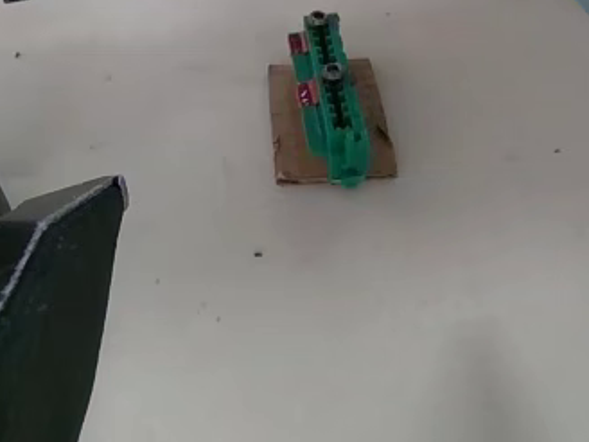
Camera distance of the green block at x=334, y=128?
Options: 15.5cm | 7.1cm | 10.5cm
15.5cm
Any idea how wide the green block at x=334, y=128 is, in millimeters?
14mm.
